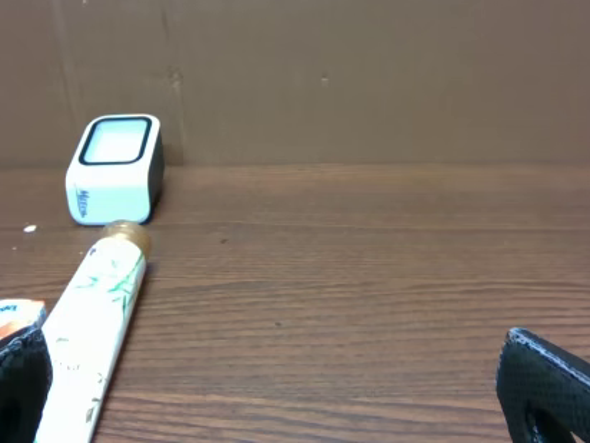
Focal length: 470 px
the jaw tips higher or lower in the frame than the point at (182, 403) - higher
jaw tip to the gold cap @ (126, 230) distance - 35.4 cm
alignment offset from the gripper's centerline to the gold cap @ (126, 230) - left 13.3 cm / down 14.4 cm
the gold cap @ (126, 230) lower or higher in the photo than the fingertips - higher
